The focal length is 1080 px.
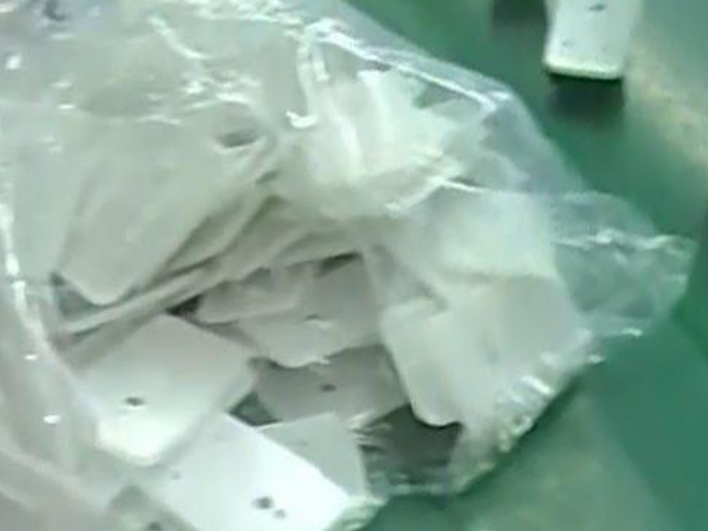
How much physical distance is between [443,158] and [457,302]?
0.050 meters

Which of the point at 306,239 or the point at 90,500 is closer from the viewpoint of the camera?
the point at 90,500

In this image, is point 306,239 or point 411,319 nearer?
point 411,319

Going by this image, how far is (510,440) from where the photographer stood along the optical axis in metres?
0.346

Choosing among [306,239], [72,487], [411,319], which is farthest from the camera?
[306,239]

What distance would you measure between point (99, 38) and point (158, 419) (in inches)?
5.41

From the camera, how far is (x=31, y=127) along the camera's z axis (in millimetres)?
359

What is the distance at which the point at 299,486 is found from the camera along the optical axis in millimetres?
340

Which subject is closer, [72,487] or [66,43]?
[72,487]

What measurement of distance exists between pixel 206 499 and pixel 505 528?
3.79 inches

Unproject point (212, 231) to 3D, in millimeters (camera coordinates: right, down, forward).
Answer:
(-50, -12, 384)

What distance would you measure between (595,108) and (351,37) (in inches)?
7.93

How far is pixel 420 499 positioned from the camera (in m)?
0.351

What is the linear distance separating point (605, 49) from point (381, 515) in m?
0.291

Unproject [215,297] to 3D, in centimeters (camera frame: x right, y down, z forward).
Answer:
(-5.1, 1.2, 40.1)

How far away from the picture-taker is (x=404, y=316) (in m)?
0.359

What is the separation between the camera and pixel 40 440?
32.2 cm

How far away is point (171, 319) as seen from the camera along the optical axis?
39.2 centimetres

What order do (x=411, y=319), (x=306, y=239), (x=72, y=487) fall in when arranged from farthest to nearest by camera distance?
(x=306, y=239), (x=411, y=319), (x=72, y=487)

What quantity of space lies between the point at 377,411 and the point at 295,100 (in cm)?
10.9

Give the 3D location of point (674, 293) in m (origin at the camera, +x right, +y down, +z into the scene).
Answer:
(0.111, 0.010, 0.375)

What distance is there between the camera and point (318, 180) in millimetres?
374

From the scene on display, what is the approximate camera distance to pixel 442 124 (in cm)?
37.6
